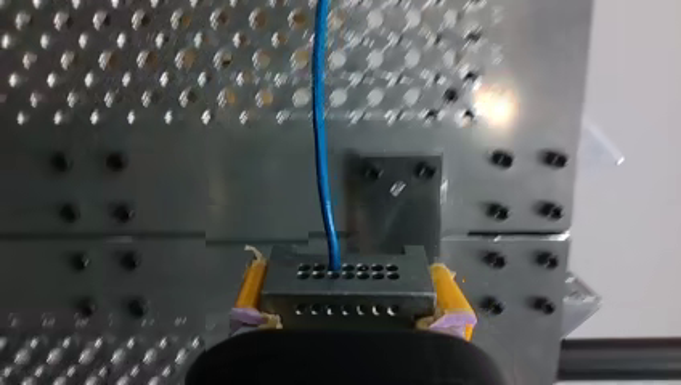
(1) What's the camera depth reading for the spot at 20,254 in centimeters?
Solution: The spot at 20,254 sits about 28.2 cm away.
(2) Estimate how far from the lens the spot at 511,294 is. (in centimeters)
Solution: Roughly 28.8 cm from the viewpoint.
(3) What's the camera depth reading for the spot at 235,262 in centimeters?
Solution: Roughly 28.3 cm from the viewpoint.
